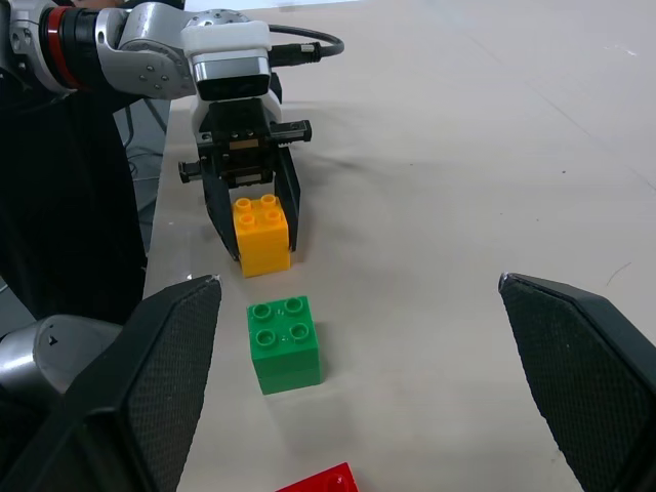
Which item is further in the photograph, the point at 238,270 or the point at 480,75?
the point at 480,75

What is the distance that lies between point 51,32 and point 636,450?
1.203 ft

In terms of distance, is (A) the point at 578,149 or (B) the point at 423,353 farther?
(A) the point at 578,149

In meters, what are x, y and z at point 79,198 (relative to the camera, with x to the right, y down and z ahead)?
(-0.409, -0.079, 0.678)

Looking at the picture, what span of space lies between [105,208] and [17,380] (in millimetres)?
516

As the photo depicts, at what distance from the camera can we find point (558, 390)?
0.255 ft

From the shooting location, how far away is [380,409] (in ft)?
0.64

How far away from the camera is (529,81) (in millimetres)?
437

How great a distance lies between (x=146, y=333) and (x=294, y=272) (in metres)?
0.19

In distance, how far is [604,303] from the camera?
0.246 ft

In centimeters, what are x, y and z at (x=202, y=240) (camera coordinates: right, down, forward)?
(-8.3, -0.4, 28.0)

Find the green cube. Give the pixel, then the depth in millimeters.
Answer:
(284, 343), 184 millimeters

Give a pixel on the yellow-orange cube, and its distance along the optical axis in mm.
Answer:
(258, 235), 237 mm

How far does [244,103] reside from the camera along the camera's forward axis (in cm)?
26.2

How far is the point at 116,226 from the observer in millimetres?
789

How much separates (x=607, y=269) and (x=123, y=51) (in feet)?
1.14

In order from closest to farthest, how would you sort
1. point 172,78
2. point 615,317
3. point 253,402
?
point 615,317, point 253,402, point 172,78

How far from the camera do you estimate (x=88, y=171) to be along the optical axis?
2.233 ft

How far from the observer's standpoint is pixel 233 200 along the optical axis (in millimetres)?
308
